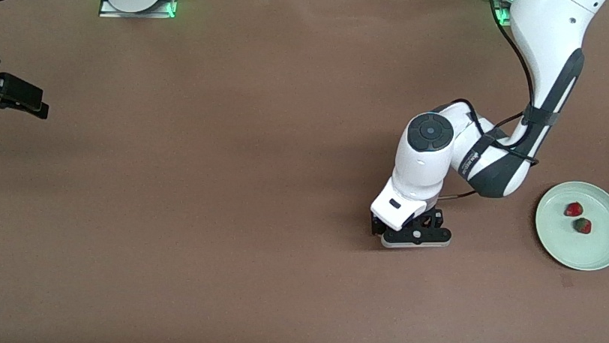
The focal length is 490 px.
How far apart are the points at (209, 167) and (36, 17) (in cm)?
62.9
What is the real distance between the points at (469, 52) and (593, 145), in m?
0.367
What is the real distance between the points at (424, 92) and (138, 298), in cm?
79.7
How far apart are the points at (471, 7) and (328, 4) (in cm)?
36.7
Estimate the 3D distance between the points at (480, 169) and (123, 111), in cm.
84.9
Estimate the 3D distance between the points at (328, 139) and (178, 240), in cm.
40.5
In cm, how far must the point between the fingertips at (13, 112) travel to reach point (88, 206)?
44.3
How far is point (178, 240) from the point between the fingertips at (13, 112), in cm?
45.5
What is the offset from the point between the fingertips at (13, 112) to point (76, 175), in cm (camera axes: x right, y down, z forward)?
-13.5, 7.9, 42.8
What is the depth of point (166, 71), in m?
1.201
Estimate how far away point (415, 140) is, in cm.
72.9
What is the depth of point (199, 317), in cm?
101.5
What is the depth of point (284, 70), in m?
1.206
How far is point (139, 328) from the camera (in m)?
1.008
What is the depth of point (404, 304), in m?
1.027
